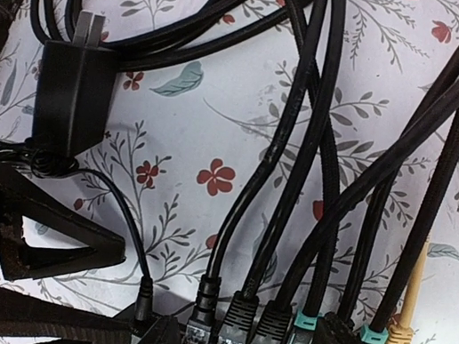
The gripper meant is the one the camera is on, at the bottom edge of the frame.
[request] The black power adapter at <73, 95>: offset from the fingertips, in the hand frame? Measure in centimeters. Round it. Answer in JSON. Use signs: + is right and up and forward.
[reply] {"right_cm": -7, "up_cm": 7, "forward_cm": 6}
